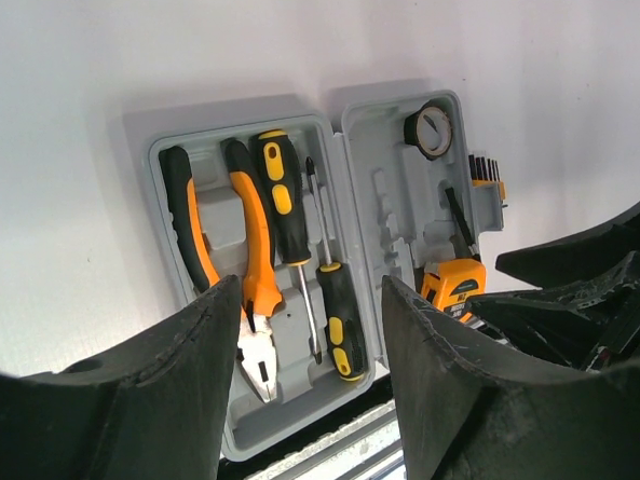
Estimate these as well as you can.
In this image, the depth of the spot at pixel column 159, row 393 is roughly 73 mm.
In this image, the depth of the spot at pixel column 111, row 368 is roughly 71 mm.
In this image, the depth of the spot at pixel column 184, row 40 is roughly 239 mm.
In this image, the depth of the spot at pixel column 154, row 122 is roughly 234 mm.
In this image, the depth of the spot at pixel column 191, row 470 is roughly 91 mm.
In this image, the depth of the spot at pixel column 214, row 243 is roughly 238 mm.
